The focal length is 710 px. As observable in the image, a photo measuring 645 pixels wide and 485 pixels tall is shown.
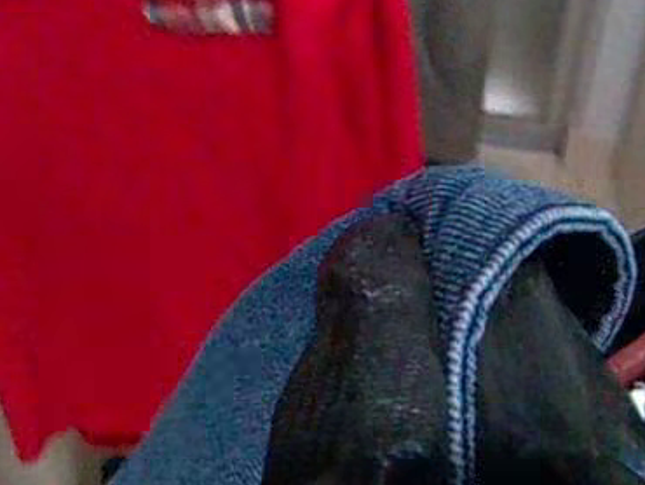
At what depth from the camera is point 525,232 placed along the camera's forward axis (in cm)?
7.0

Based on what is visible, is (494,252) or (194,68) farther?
(194,68)

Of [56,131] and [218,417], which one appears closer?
[218,417]

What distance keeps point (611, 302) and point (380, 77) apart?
0.386m

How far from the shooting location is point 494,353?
64 millimetres

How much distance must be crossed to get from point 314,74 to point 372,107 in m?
0.049

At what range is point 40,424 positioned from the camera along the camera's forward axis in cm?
65.9

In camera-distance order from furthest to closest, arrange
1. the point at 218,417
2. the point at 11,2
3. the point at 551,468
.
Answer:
1. the point at 11,2
2. the point at 218,417
3. the point at 551,468

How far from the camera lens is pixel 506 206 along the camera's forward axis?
0.242 ft

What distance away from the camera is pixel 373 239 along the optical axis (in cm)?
8.0

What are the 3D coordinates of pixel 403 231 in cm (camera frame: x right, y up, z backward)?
(0.9, 0.1, -8.2)

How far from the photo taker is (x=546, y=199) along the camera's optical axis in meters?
0.074

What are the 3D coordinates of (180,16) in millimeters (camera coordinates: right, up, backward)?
(-86, 138, -433)

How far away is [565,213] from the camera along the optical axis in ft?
0.239

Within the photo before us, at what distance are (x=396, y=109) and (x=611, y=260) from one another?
1.282 ft

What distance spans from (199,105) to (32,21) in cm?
11.1

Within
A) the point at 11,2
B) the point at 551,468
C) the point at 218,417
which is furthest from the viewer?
the point at 11,2

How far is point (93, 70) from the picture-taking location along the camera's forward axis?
0.461 m

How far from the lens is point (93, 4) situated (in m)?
0.435

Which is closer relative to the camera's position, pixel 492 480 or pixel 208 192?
pixel 492 480

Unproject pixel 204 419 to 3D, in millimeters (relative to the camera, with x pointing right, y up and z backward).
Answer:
(-18, -27, -114)

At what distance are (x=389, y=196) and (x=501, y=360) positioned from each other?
39 millimetres

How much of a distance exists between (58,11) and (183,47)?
77 millimetres
